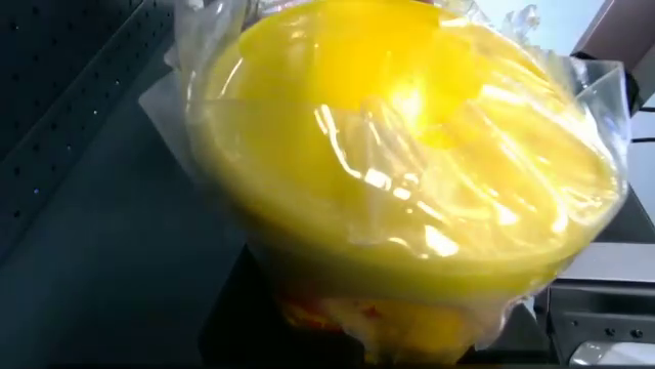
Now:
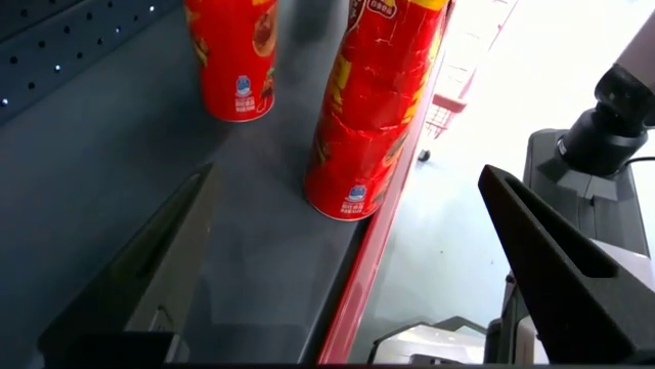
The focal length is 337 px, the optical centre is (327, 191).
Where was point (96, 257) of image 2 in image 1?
out of view
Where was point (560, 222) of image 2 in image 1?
on the gripper
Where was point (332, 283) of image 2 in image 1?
out of view
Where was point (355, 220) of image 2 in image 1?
out of view
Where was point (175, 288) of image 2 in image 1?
on the gripper
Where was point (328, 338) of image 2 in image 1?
out of view
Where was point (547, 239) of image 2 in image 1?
on the gripper
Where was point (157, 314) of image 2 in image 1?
on the gripper
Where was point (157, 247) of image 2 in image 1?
on the gripper
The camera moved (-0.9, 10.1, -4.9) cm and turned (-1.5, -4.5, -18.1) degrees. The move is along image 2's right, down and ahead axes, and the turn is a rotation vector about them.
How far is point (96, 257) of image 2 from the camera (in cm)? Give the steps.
Same point in image 1: out of view, so can't triangulate
Depth ≈ 21.3 cm
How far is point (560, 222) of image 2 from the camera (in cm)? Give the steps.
Same point in image 1: it moves with the camera, so can't triangulate
Depth ≈ 9.4 cm
